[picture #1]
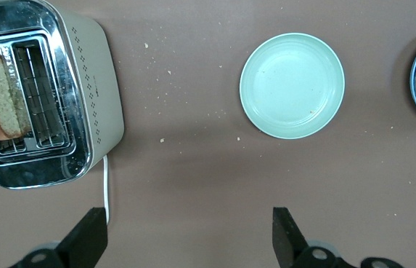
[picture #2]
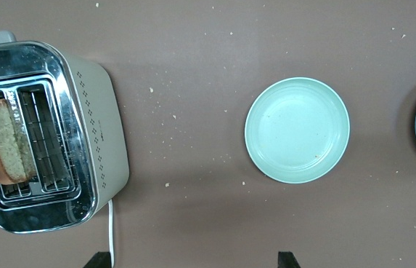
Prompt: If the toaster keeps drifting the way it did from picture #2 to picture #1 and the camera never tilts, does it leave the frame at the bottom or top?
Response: top

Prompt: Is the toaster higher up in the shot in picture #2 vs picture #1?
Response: no

